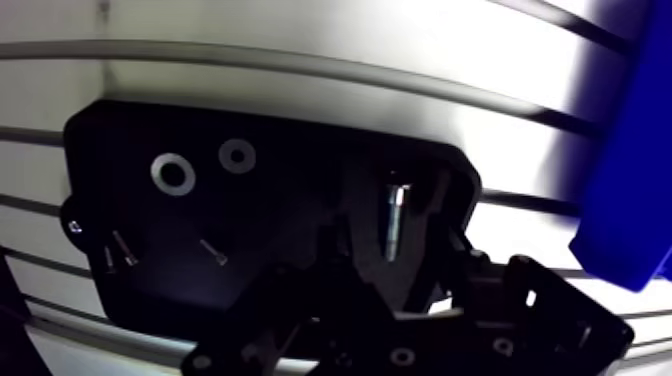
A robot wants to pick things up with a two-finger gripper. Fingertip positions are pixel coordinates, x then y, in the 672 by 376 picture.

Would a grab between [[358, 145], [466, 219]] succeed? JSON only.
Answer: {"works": true}

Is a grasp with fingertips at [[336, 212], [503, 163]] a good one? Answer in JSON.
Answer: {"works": true}

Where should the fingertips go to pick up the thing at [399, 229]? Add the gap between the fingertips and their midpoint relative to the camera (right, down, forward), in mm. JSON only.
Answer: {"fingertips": [[356, 209], [488, 188]], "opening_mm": 67, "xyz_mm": [50, 4, 180]}

